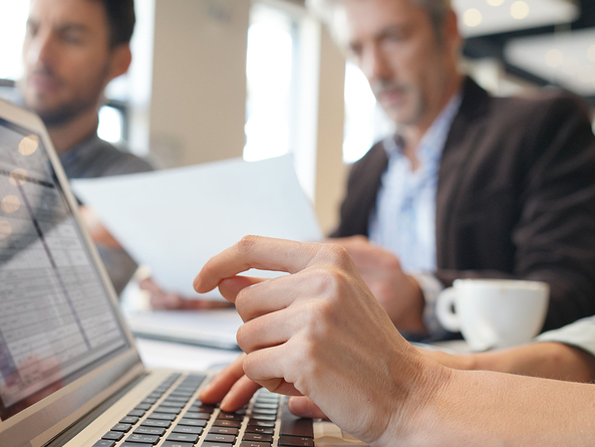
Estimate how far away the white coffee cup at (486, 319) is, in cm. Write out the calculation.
Edge pixels: (436, 311), (546, 314)
True size ≈ 13.9 cm
Size in pixels = √((546 − 436)² + (314 − 311)²) = 110 px
Focal length ≈ 620 px
Distance = focal length × true size / size in pixels = 620 × 13.9 / 110 = 78.3 cm
